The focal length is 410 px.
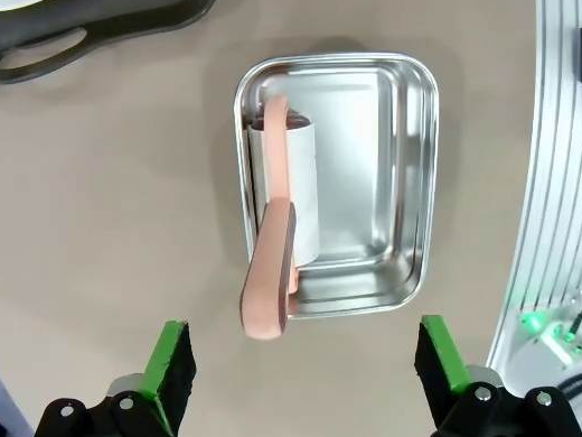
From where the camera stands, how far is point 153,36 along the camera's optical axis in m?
0.263

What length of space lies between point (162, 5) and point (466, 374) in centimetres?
28.2

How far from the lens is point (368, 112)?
0.964 feet

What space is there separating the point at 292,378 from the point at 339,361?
52 mm

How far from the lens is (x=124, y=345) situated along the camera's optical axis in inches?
14.59

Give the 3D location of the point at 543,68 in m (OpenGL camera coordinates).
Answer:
(0.323, 0.192, -0.427)

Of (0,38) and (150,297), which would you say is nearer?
(0,38)

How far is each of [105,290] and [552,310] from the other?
2.150 feet

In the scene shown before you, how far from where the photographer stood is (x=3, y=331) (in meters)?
0.360

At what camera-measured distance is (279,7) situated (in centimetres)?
26.0

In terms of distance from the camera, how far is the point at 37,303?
346mm

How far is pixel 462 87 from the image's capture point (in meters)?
0.290

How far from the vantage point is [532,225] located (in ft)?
1.687

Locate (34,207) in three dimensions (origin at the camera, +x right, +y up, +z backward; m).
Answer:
(-0.225, 0.009, -0.308)

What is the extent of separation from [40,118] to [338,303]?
27.9 centimetres

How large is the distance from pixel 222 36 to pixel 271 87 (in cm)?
5.2

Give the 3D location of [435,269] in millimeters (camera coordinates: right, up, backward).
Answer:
(133, -47, -356)

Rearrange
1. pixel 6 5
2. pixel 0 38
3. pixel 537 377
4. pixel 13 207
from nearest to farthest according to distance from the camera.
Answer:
1. pixel 6 5
2. pixel 0 38
3. pixel 13 207
4. pixel 537 377

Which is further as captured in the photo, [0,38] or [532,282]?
[532,282]

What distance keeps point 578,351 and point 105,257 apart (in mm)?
680

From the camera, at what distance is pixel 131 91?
278mm

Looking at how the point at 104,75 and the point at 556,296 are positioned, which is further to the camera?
the point at 556,296

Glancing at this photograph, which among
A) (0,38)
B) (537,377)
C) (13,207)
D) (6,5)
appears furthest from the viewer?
(537,377)
